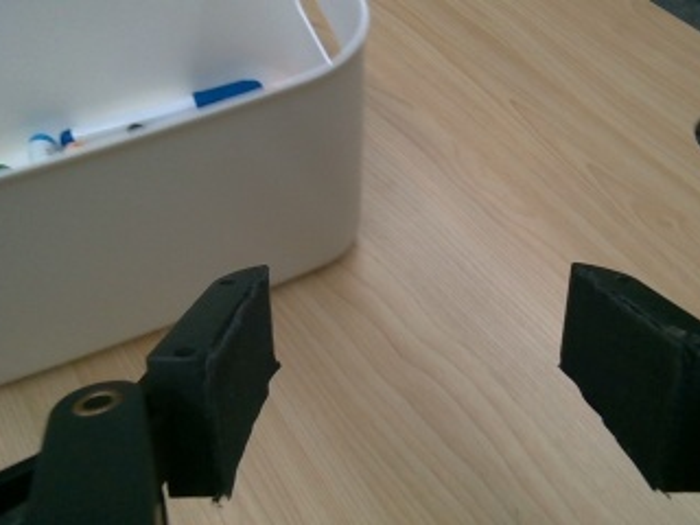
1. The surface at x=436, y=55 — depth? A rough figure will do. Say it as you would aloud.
thirty-seven centimetres
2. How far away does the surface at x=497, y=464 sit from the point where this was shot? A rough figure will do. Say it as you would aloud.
twenty-three centimetres
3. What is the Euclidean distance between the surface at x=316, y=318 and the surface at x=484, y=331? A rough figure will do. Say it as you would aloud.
ten centimetres
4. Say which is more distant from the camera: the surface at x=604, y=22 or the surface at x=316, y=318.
the surface at x=604, y=22
